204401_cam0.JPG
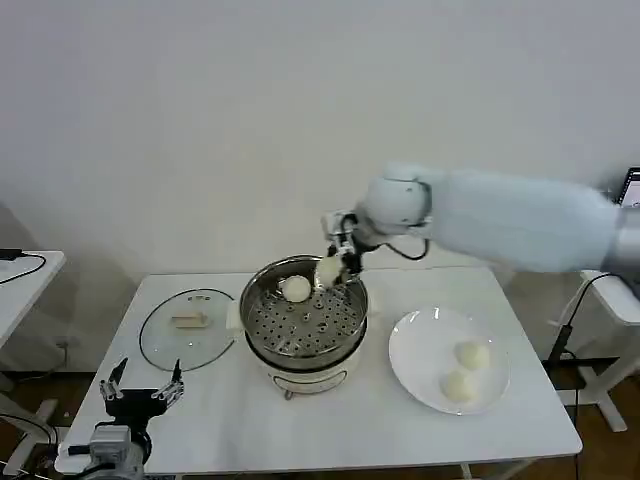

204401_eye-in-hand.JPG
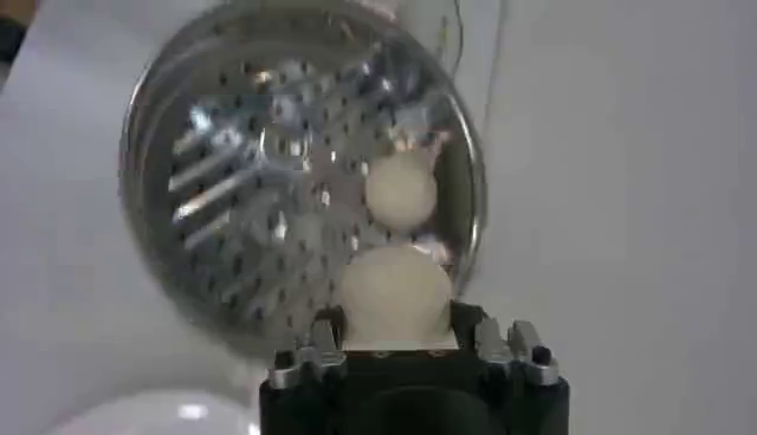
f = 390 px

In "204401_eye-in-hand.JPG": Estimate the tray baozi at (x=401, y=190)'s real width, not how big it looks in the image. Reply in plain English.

Roughly 2.7 inches.

